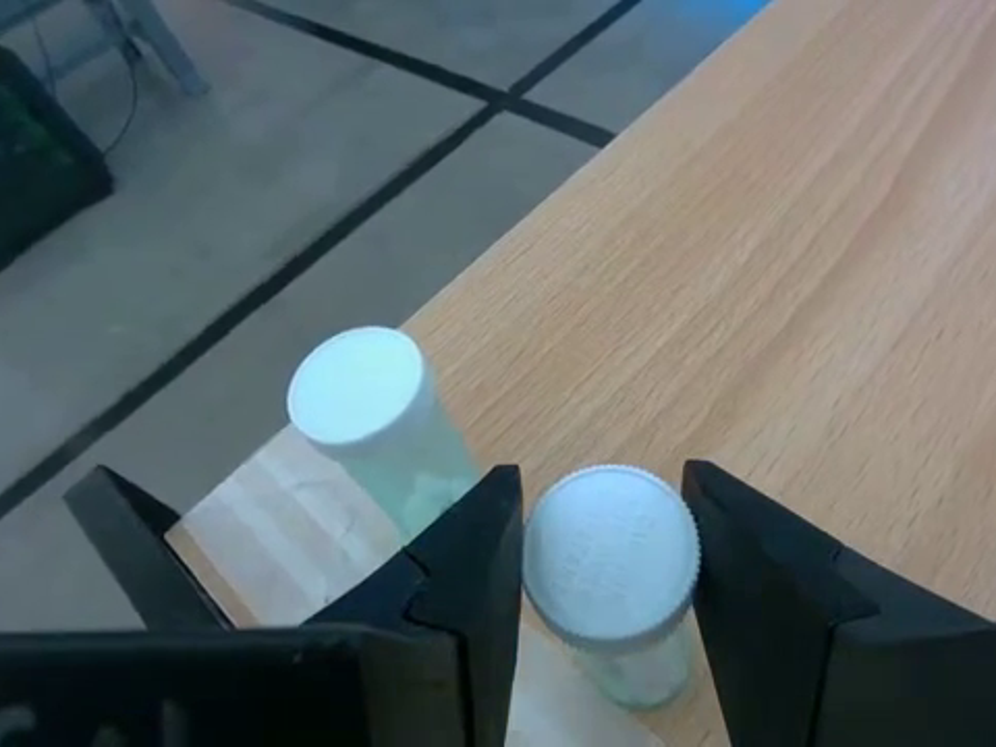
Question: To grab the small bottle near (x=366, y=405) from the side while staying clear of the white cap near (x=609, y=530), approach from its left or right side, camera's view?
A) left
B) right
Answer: A) left

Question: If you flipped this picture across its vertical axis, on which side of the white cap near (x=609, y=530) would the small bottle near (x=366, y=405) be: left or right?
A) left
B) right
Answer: B) right

